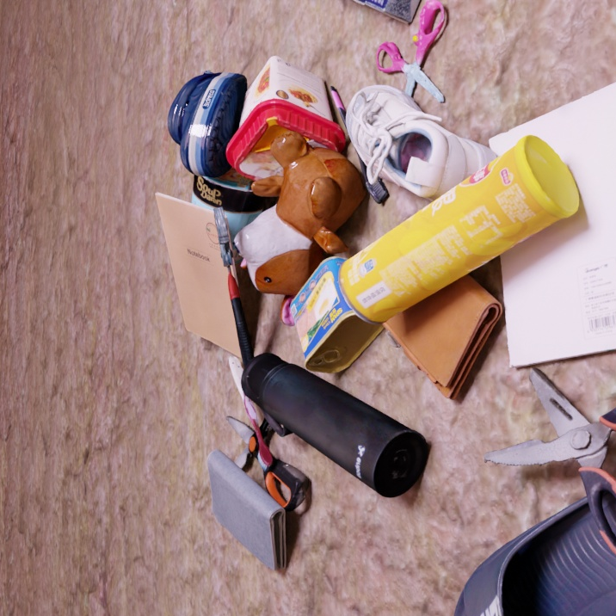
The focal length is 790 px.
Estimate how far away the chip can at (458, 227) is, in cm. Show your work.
Edges: (343, 293), (568, 167)
Actual size parallel to the image plane: about 21.8 cm
Apparent size = sqrt((568 - 343)^2 + (293 - 167)^2) = 258 px
Distance from the camera = focal length * actual size / apparent size = 790 * 21.8 / 258 = 66.8 cm
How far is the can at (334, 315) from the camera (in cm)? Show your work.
Edges: (309, 277), (354, 362)
Actual size parallel to the image plane: about 10.3 cm
Apparent size = sqrt((354 - 309)^2 + (362 - 277)^2) = 96 px
Distance from the camera = focal length * actual size / apparent size = 790 * 10.3 / 96 = 84.8 cm
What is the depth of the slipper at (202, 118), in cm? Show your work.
Edges: (215, 72), (194, 175)
Actual size parallel to the image plane: about 13.3 cm
Apparent size = sqrt((215 - 194)^2 + (175 - 72)^2) = 105 px
Distance from the camera = focal length * actual size / apparent size = 790 * 13.3 / 105 = 100.1 cm
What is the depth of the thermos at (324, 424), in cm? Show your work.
Edges: (246, 363), (420, 479)
Actual size parallel to the image plane: about 21.8 cm
Apparent size = sqrt((420 - 246)^2 + (479 - 363)^2) = 209 px
Distance from the camera = focal length * actual size / apparent size = 790 * 21.8 / 209 = 82.4 cm
